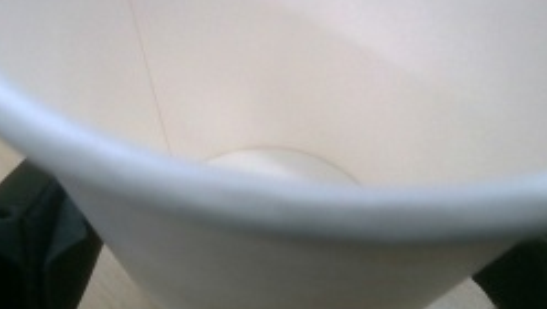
**Taking depth into account, what's the distance between pixel [84, 283] and pixel [38, 265]?**
11 millimeters

**Taking depth into account, what's the distance between pixel [391, 131] and pixel [325, 32]?**
22 millimeters

**Taking depth into account, what's the distance between pixel [47, 182] and the cup at [292, 78]?
A) 242 millimeters
B) 86 millimeters
C) 51 millimeters
D) 144 millimeters**
C)

